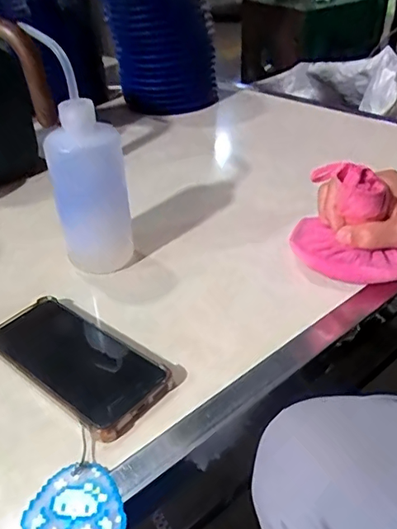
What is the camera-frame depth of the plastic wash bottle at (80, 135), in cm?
47.2
